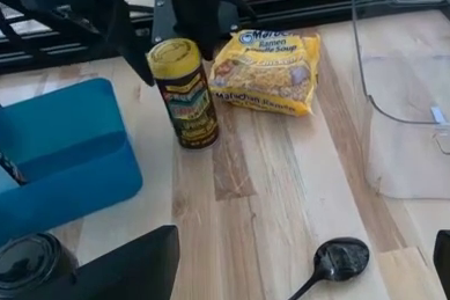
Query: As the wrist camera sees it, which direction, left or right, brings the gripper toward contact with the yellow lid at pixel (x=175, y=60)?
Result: Left.
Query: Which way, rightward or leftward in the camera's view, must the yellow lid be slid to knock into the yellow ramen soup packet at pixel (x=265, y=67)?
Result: Rightward.
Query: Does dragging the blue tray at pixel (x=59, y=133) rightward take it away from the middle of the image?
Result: No.
